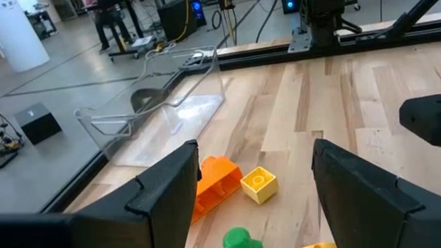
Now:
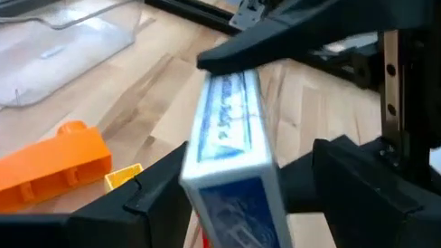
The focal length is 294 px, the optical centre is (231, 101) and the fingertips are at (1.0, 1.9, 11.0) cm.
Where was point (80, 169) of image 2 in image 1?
[223, 183]
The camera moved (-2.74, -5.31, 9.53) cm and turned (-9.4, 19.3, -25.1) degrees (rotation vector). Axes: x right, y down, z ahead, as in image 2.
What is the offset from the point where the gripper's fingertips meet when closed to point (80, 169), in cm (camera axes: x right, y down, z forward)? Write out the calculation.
Same point in image 1: (223, 183)
Lens distortion: small
Corrected for the turn = (223, 183) rotated by (9.4, -19.3, 25.1) degrees = (97, 105)
Disparity in y = 105 − 169 = -64 px
Pixels from centre = 105 − 101 = 4 px
Depth = (focal length × move down − pixels from centre × move ahead) / disparity = (294 × (-5.31) − 4 × 9.53) / (-64) = (-1561.14 − 38.12) / (-64) = -1599.26 / (-64) = 25.0 cm
Right of the camera = (x − centre x) × depth / focal length = (80 − 231) × 25.0 / 294 = -12.8 cm
Down from the camera = (y − centre y) × depth / focal length = (169 − 101) × 25.0 / 294 = 5.8 cm
Offset = (right, down, depth) − fingertips = (-12.8, 5.8, 25.0) − (1.0, 1.9, 11.0) = (-13.8, 3.9, 14.0) cm
Between the fingers? no
